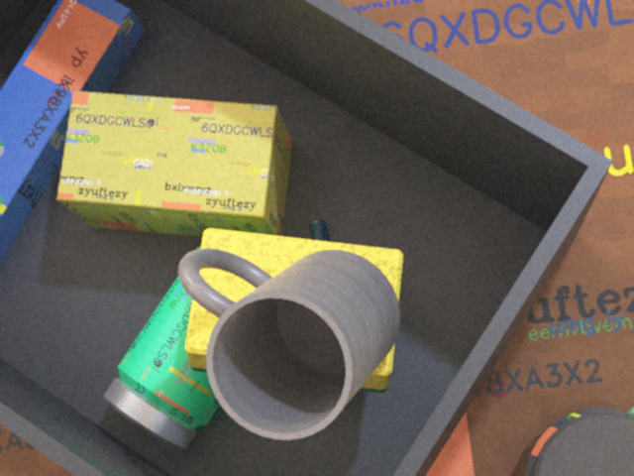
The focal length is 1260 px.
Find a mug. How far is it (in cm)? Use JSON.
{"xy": [290, 344], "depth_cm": 64.7}
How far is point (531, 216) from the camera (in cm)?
74.8
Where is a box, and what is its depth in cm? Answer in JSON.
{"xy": [175, 165], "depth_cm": 71.2}
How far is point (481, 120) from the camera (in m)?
0.630
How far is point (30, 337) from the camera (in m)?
0.777
